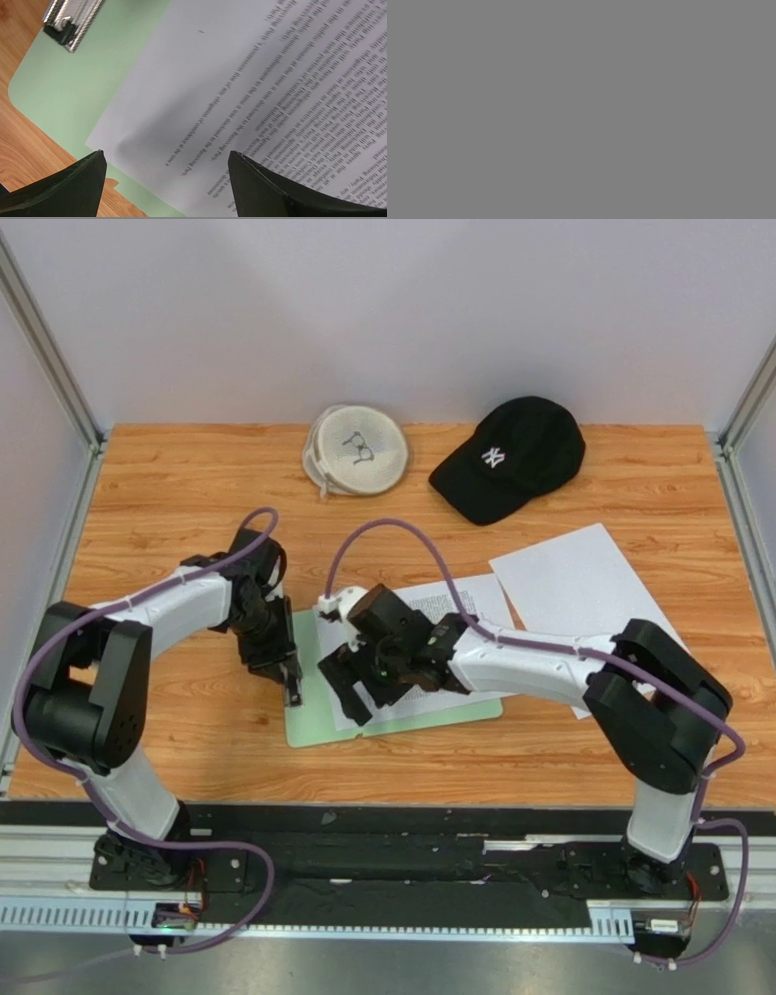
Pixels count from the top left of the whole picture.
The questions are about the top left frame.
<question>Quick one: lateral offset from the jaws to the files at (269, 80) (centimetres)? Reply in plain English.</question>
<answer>Relative to the jaws, the side-to-side position of the files at (269, 80) is 6.3cm right.</answer>
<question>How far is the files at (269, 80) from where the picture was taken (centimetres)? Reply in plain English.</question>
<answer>The files at (269, 80) lies at roughly 14.9cm from the camera.</answer>
